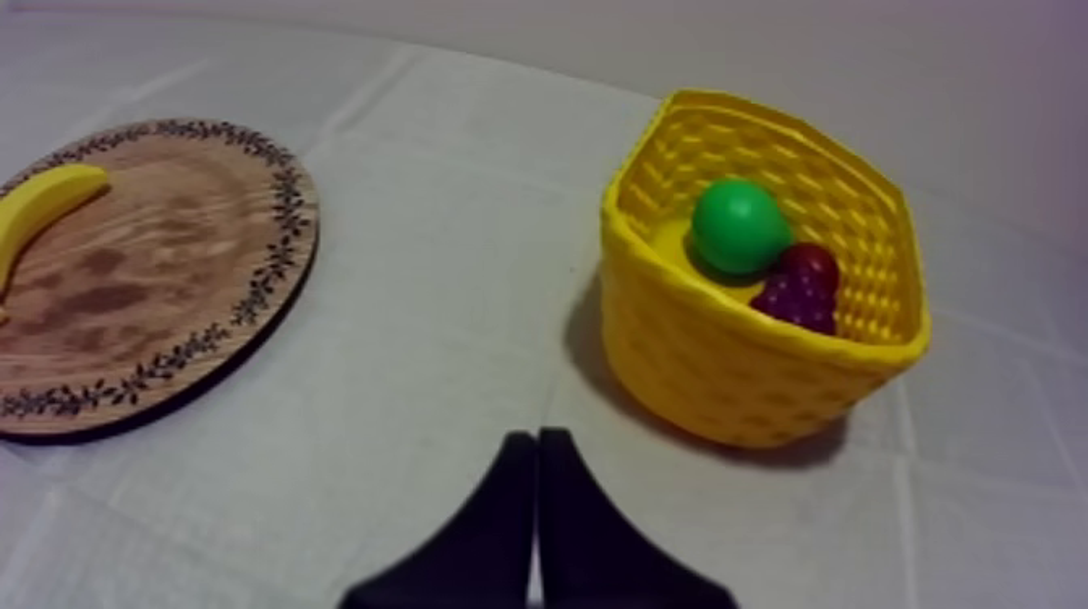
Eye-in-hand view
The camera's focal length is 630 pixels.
Prompt: Should I tell a person facing the camera to turn to their left from the banana to find the round green fruit at column 742, row 235?
Response: yes

Prompt: If the banana were exchanged with the round green fruit at column 742, row 235, would the banana have to travel rightward in the camera's view?
Response: yes

